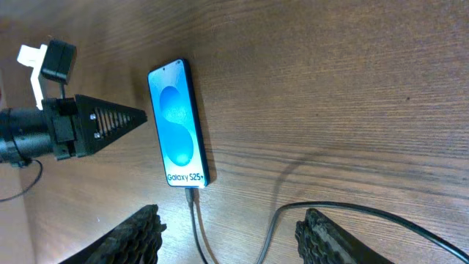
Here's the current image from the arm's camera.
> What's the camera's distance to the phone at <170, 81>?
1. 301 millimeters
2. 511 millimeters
1
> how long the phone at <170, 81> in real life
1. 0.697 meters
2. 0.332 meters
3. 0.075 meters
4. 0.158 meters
4
